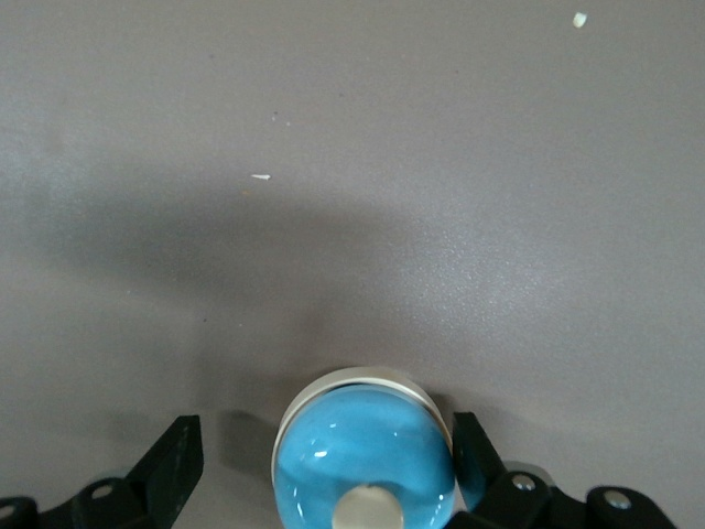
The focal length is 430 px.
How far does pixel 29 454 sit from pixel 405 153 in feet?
0.574

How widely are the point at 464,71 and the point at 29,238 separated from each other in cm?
16.8

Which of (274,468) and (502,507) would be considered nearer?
(502,507)

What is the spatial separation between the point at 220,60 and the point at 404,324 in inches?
4.55

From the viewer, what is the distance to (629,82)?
15.4 centimetres

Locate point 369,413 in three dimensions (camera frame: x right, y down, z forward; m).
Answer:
(0.004, 0.045, 0.131)

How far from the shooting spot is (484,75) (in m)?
0.153

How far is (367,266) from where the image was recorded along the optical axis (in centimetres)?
15.5

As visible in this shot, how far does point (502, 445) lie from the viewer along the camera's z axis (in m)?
0.158

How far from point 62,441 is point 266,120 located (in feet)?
0.453

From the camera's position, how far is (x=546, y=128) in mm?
154

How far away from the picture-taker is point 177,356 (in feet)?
0.506

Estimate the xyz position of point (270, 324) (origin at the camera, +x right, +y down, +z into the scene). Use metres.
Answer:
(-0.031, 0.021, 0.155)

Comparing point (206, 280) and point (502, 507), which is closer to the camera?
point (502, 507)

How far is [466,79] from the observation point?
0.153 metres

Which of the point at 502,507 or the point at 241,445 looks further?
the point at 241,445

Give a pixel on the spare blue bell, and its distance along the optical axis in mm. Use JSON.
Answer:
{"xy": [364, 459], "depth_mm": 123}

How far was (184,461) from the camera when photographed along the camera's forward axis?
0.134 meters
